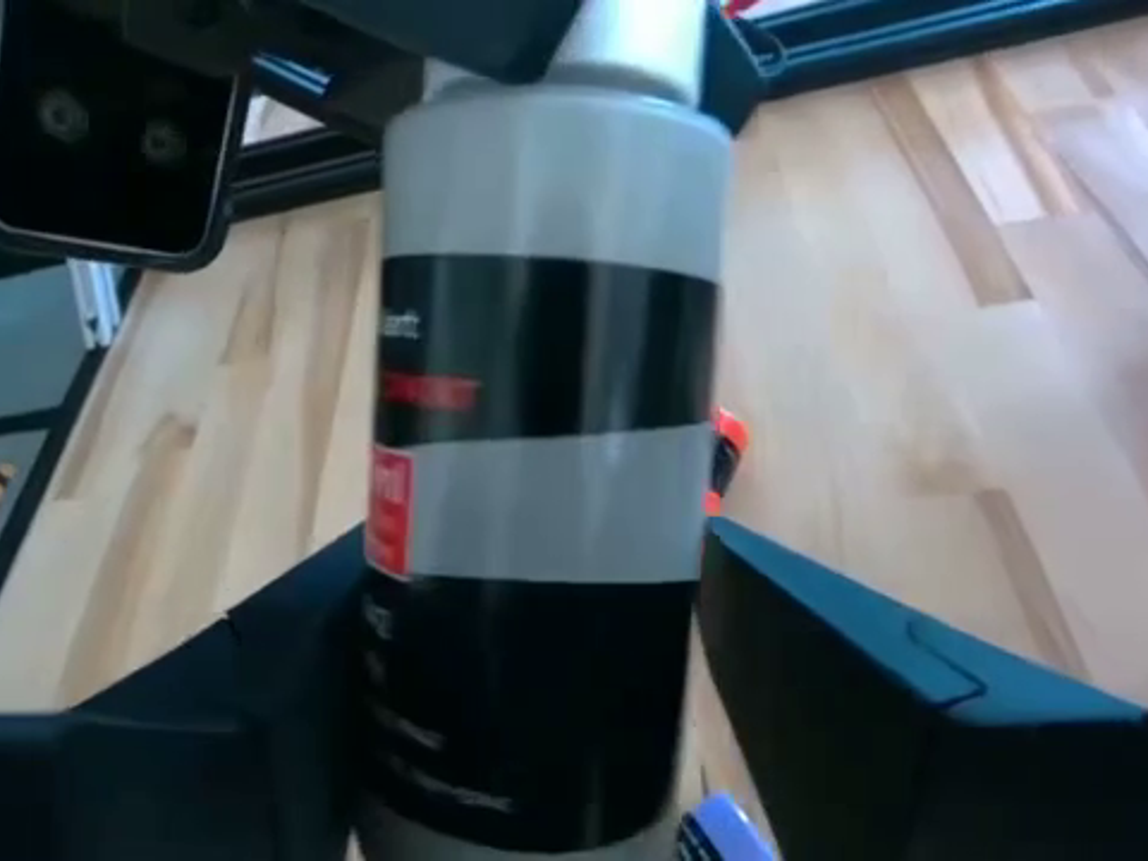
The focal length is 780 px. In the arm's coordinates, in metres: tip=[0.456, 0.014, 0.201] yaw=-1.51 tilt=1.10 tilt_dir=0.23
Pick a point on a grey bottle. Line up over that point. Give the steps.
Grey bottle: pixel (548, 431)
Going straight down, the gripper lands at: (561, 556)
Gap right in the image ~ 0.008 m
Gap up in the image ~ -0.012 m (measured in the arm's xy plane; from this camera angle, the point appears above the landing spot)
Image right, in the arm's axes = (cos(yaw), sin(yaw)) = (cos(-1.51), sin(-1.51)) = (0.061, -0.998)
Image up, in the arm's axes = (-sin(yaw), cos(yaw)) = (0.998, 0.061)
Move = gap right * image right + gap up * image up = 0.008 * (0.061, -0.998) + (-0.012) * (0.998, 0.061) = (-0.011, -0.009) m
Goal = tip + move = (0.456, 0.014) + (-0.011, -0.009) = (0.445, 0.005) m
Distance to move = sqrt((-0.011)**2 + (-0.009)**2) = 0.014 m
Lined up before moving (within 0.02 m)? 0.014 < 0.02, so yes
